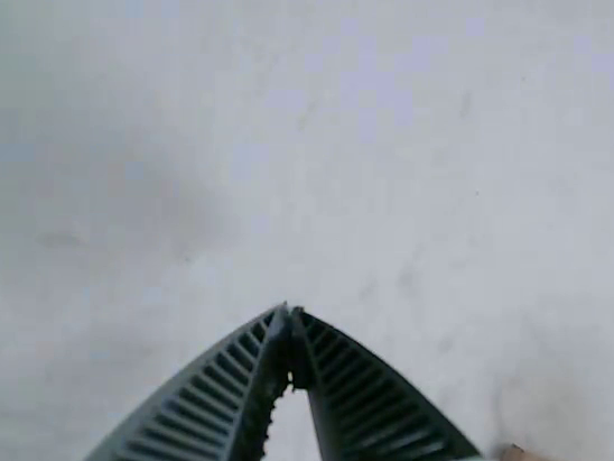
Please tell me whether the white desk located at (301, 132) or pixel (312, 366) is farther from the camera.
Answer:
the white desk located at (301, 132)
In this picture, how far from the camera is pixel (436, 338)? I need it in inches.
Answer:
about 7 in
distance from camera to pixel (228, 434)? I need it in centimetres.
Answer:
about 9 cm
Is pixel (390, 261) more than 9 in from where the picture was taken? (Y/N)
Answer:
N
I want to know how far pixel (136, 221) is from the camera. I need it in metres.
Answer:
about 0.16 m
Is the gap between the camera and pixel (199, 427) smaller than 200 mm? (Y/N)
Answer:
Y
